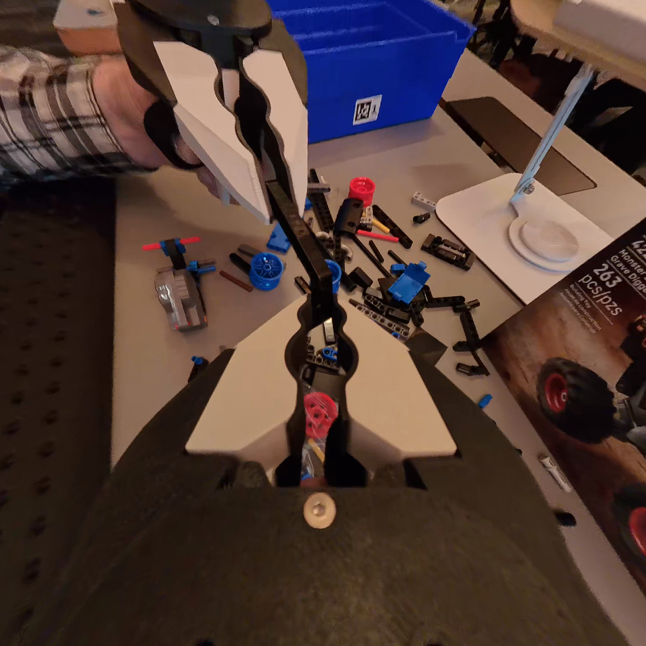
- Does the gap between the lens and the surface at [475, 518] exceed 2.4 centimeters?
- Yes.
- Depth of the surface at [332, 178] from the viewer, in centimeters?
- About 35.6 centimeters from the camera.
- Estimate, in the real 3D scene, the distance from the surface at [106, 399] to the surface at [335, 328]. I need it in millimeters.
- roughly 199 millimeters
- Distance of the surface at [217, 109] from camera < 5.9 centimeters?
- No.
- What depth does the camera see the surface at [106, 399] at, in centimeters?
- I'd say 20.8 centimeters.
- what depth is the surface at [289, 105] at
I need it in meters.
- It's about 0.140 meters away.
